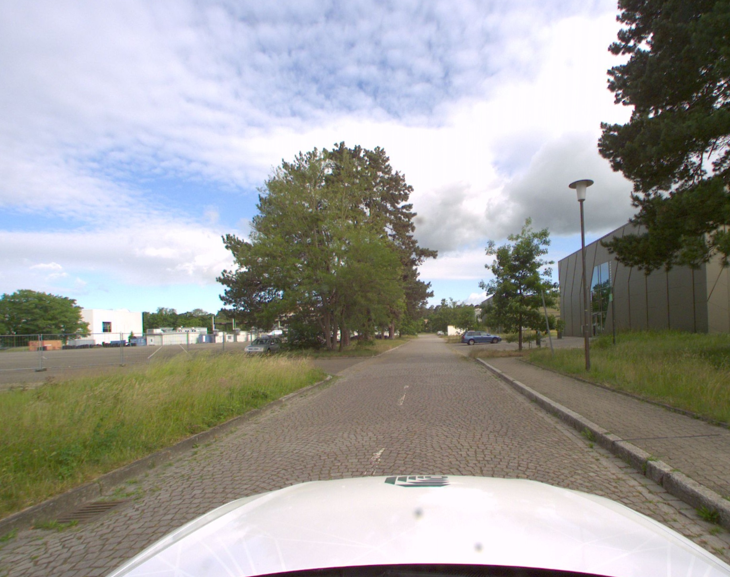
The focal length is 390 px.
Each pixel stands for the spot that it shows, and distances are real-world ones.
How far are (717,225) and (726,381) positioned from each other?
704 cm

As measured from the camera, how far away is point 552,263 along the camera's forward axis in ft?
68.8

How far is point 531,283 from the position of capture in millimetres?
19767

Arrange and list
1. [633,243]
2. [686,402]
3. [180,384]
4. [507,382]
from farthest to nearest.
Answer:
[633,243], [507,382], [180,384], [686,402]

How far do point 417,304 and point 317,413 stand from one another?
51.6 m

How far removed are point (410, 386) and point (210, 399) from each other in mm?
5036

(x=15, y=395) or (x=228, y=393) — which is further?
(x=15, y=395)

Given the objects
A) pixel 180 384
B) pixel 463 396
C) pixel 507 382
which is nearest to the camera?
pixel 180 384

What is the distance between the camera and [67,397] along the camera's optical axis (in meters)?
7.58

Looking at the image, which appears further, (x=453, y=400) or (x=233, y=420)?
(x=453, y=400)

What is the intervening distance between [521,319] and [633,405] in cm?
1580

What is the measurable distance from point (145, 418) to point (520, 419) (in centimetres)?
604

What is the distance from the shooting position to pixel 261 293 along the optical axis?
36.3m

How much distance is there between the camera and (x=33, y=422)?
6.10 meters

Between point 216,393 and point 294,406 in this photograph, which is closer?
point 216,393

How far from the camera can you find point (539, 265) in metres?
21.3

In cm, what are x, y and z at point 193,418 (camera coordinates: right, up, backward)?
(-291, -221, -683)

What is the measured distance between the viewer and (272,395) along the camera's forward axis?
9881mm

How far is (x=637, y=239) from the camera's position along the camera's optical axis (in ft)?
45.0

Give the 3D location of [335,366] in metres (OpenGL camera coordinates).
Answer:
(-1.39, -3.85, -19.11)

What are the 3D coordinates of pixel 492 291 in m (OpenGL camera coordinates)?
(7.40, -0.15, -21.58)

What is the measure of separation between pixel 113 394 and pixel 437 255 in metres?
34.1

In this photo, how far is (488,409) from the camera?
714 centimetres
